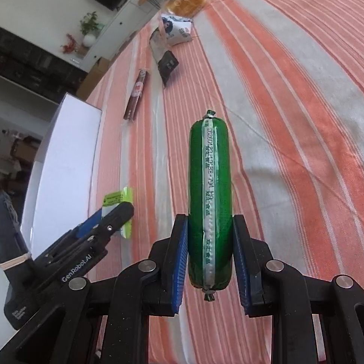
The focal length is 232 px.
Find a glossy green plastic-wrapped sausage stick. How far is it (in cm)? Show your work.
Pixel: (210, 199)
Opposite edges: (188, 205), (232, 205)
Size in pixels = 232 - 188 = 44 px
Real size: about 2.2 cm
Distance = focal length * real size / size in pixels = 232 * 2.2 / 44 = 11.6 cm
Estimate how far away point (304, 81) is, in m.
0.167
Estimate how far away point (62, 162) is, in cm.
37.5
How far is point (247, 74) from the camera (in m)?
0.214
